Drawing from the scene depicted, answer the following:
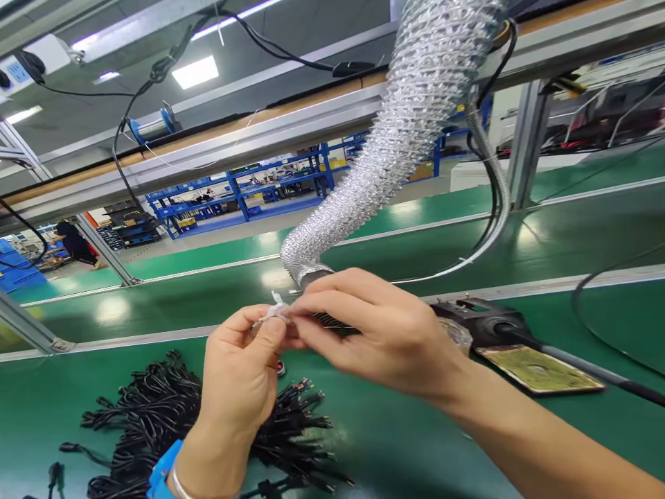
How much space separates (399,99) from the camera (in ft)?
1.005

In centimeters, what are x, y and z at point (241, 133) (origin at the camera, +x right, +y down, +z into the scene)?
(-12.8, -23.2, 31.3)

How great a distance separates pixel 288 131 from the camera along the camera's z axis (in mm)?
341

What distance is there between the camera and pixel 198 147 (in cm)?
29.4

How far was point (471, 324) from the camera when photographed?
0.439 meters

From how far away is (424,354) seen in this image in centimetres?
15.2

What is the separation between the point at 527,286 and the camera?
630 mm

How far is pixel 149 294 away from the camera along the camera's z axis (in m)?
0.784

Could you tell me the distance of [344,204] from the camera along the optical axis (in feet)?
1.245

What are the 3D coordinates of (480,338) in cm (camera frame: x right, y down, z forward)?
(19.4, 17.4, 44.2)

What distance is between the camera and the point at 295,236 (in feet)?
1.438

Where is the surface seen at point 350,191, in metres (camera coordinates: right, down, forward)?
(0.020, -0.112, 0.369)
